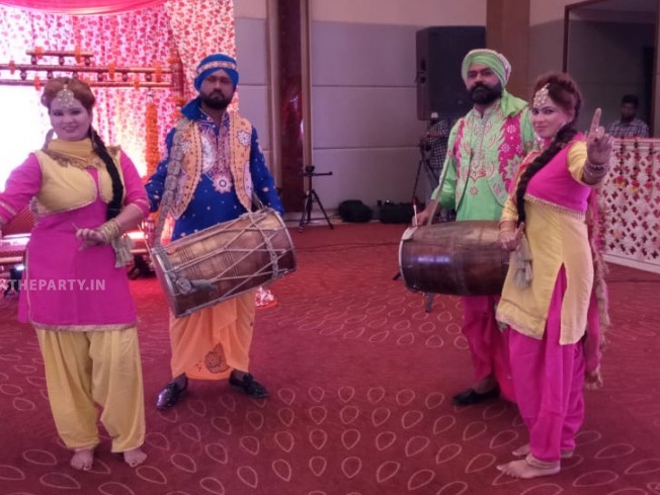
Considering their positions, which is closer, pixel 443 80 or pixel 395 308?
pixel 395 308

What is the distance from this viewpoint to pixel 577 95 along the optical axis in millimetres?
2166

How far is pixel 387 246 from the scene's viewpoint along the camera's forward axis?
259 inches

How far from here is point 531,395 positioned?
2272 millimetres

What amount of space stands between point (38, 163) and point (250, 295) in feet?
3.42

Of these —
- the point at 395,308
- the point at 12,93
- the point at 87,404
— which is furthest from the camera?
the point at 12,93

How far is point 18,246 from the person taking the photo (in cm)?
488

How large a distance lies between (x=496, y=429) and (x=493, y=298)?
1.67 ft

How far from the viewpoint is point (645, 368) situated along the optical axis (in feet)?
10.7

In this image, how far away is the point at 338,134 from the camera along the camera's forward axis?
26.4 ft

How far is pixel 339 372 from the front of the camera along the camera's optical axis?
11.0 ft

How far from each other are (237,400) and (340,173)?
5.34m

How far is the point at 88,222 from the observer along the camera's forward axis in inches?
91.9

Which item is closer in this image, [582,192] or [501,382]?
[582,192]

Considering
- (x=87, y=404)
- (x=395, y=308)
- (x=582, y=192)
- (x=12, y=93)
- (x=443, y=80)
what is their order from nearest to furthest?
(x=582, y=192) → (x=87, y=404) → (x=395, y=308) → (x=12, y=93) → (x=443, y=80)

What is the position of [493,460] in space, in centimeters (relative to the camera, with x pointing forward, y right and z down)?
(245, 58, 75)

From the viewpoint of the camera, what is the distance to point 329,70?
7881 mm

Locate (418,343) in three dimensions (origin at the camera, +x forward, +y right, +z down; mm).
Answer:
(3736, 484, 522)

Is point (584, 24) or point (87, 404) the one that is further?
point (584, 24)

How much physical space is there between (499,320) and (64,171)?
1541 millimetres

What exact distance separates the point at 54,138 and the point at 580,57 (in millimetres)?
6639

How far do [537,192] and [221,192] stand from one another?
1328 mm

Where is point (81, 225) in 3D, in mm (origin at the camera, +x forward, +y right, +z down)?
(2322, -829, -76)
